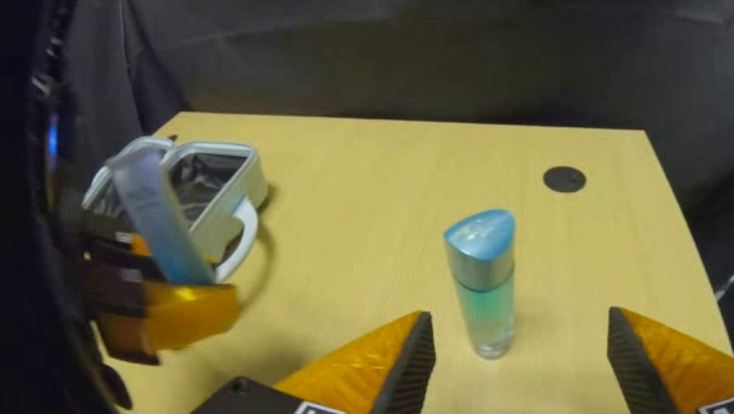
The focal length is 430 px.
Which would the camera see as farther away: the spot at pixel (x=619, y=57) or the spot at pixel (x=309, y=395)?
Answer:
the spot at pixel (x=619, y=57)
Which of these two is further from the camera: the spot at pixel (x=397, y=191), the spot at pixel (x=401, y=343)?
Answer:
the spot at pixel (x=397, y=191)
Could you work out the distance between the spot at pixel (x=309, y=395) and the spot at pixel (x=228, y=369)?
Answer:
roughly 35.3 cm
When you look at this photo, can you tell me which of the two, the spot at pixel (x=489, y=179) or the spot at pixel (x=315, y=125), is positioned farther away from the camera that took it?
Answer:
the spot at pixel (x=315, y=125)
Distance of the spot at pixel (x=228, y=369) from the lens?
Answer:
roughly 40.3 cm
Please estimate how far the spot at pixel (x=489, y=179) lies from the spot at pixel (x=401, y=343).
Answer:
roughly 48.4 cm
